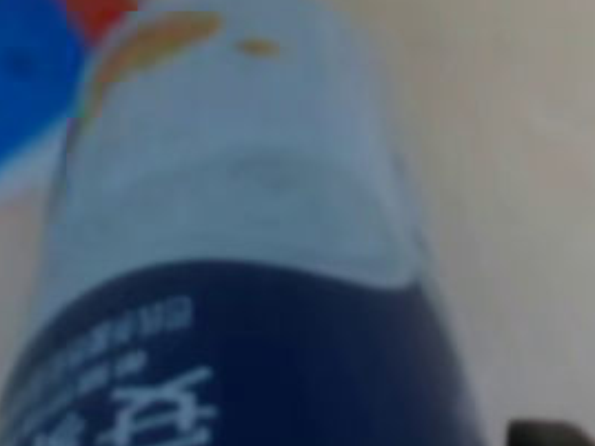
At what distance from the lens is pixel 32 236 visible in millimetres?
393

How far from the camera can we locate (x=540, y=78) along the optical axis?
1.154 feet

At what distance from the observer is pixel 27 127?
0.318m

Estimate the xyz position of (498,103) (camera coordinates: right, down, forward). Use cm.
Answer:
(5.3, -3.2, 35.6)

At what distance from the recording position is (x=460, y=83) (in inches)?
14.07

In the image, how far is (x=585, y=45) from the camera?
0.348 m

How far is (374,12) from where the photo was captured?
36.0 cm

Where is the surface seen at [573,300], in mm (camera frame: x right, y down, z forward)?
(73, 21, 358)

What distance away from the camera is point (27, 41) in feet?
1.032

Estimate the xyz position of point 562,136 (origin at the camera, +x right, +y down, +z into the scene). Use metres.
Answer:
(0.069, -0.023, 0.353)

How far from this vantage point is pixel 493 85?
355 millimetres

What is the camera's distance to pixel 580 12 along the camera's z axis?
0.347 meters
